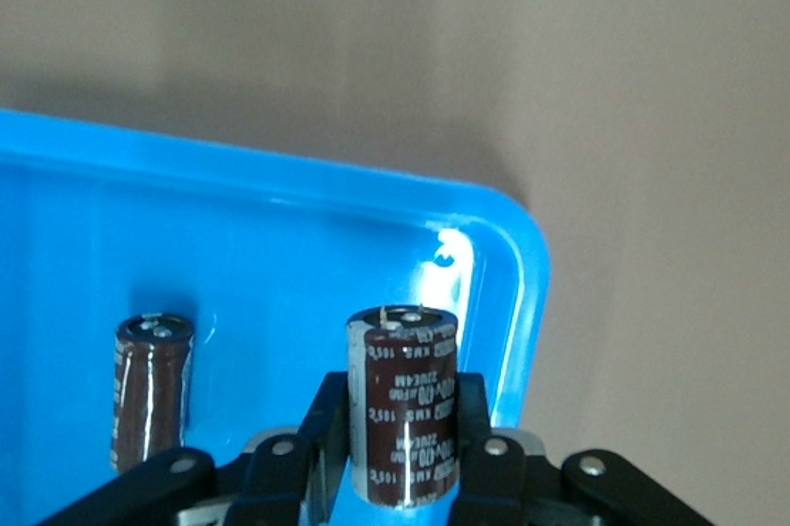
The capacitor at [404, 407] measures 3 cm across.
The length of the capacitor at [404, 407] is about 5 cm.
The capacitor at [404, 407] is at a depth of 13 cm.
